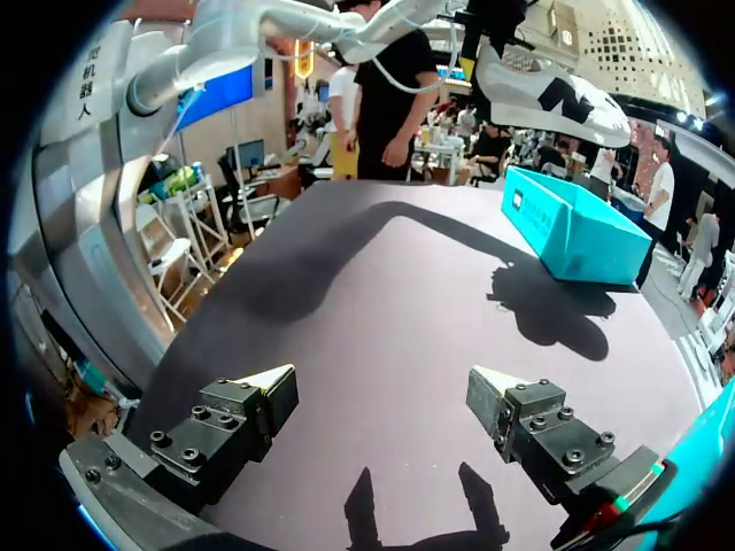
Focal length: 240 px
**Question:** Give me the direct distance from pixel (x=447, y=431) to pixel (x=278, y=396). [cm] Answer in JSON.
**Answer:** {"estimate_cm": 18.3}

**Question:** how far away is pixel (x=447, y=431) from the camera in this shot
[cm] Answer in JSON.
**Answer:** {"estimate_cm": 19.7}

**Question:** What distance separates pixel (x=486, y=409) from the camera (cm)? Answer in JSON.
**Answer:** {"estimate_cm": 8.4}

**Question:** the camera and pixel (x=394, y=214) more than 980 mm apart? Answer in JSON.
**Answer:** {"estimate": false}

